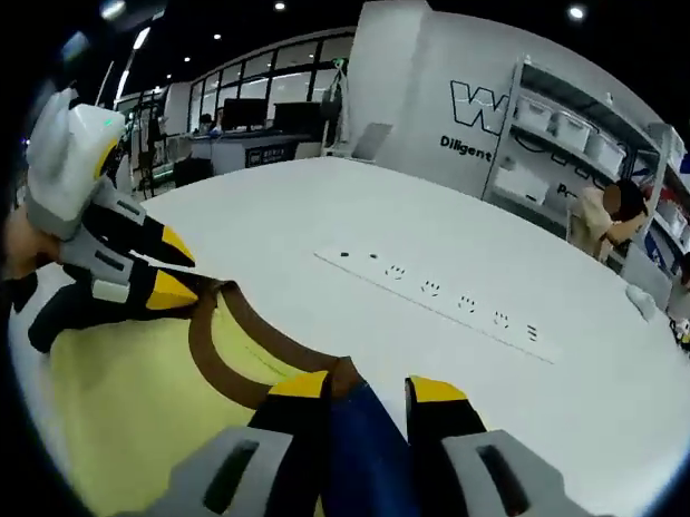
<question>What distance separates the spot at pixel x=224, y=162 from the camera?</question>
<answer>Approximately 1812mm</answer>
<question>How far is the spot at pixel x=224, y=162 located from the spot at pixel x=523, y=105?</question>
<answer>Approximately 2491mm</answer>
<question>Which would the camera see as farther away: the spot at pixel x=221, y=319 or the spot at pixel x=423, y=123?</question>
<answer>The spot at pixel x=423, y=123</answer>
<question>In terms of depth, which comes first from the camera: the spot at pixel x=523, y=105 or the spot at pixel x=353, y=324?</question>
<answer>The spot at pixel x=353, y=324</answer>
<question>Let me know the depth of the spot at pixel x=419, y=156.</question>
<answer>Approximately 2166mm</answer>
